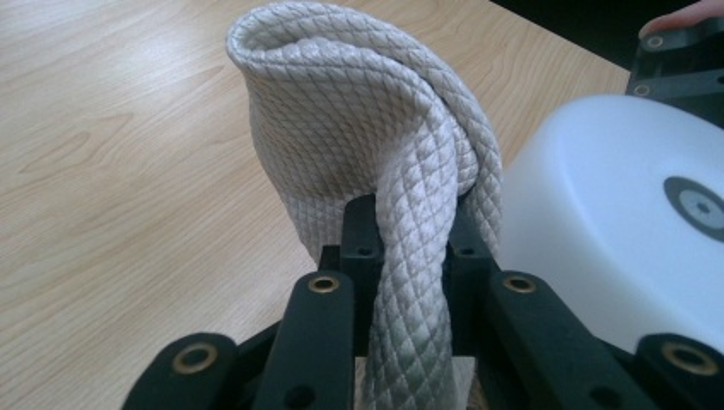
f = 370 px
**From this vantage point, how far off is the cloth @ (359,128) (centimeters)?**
8.8cm

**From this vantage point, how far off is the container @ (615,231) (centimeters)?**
7.5cm

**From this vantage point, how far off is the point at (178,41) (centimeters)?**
26.3cm

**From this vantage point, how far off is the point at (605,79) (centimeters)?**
37.2cm

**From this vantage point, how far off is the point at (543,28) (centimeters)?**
44.3cm

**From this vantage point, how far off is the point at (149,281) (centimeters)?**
16.4cm

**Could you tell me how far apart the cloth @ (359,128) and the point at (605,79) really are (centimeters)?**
39.3cm

